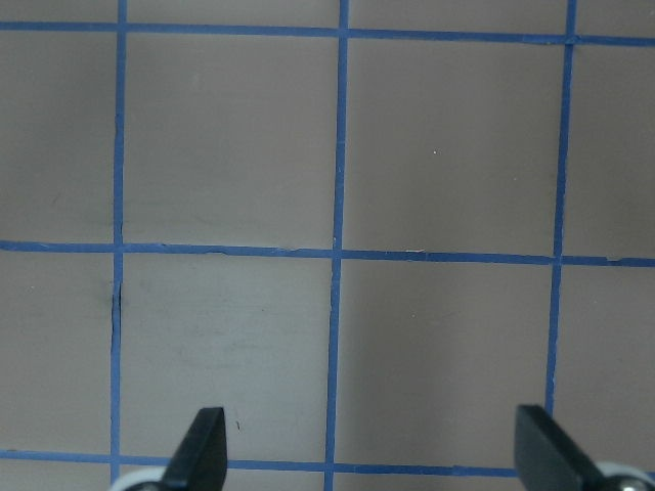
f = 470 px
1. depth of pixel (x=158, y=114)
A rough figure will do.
About 0.51 meters
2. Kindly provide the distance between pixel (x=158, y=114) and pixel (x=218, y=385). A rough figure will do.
About 0.30 meters
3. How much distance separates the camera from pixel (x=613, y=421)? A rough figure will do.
About 0.52 meters
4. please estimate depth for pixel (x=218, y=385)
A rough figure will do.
About 0.52 meters
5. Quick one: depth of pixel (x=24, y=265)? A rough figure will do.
About 0.52 meters
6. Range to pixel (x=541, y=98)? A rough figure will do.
About 0.51 meters
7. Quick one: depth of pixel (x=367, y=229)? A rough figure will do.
About 0.52 meters
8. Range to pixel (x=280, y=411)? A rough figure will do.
About 0.52 meters
